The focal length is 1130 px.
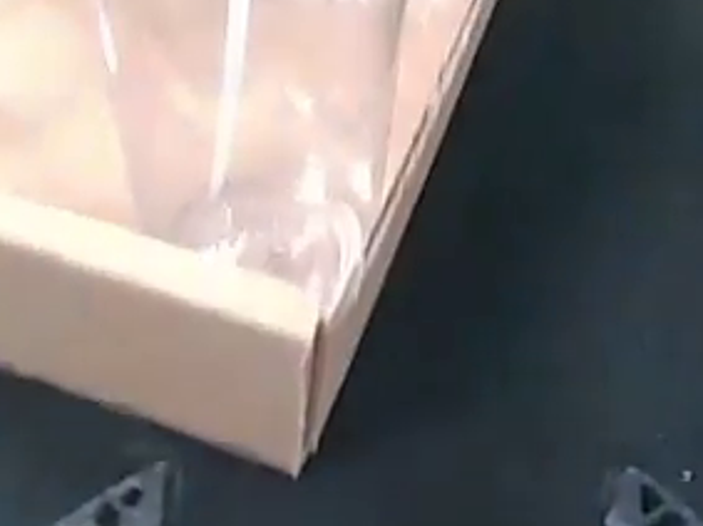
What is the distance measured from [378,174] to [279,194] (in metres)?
0.02

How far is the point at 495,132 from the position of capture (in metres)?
0.21

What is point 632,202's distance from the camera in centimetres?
20.8

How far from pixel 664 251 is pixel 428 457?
0.06 metres

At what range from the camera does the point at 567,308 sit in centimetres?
19.8

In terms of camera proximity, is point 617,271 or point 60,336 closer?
point 60,336

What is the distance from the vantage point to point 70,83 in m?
0.22

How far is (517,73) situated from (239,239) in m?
0.07

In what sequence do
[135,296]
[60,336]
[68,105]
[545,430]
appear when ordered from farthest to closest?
[68,105], [545,430], [60,336], [135,296]

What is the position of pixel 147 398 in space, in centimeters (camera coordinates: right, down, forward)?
(-3.2, 2.2, 17.7)

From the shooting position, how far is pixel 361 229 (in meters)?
0.20

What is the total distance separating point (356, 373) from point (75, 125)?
0.07m

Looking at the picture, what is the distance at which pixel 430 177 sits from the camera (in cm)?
21.0

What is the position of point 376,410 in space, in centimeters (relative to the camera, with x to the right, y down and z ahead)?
(0.4, 2.5, 18.8)

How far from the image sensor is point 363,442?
18.5 centimetres

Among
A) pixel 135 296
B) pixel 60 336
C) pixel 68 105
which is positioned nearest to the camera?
pixel 135 296

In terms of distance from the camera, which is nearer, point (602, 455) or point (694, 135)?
point (602, 455)

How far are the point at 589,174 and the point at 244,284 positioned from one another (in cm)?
9.2

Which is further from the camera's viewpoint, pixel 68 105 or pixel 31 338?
pixel 68 105

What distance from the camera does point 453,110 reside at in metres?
0.22

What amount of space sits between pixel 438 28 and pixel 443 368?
0.07m

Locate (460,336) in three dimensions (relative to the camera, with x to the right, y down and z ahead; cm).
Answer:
(1.9, 1.3, 19.5)

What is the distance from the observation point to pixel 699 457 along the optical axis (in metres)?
0.19
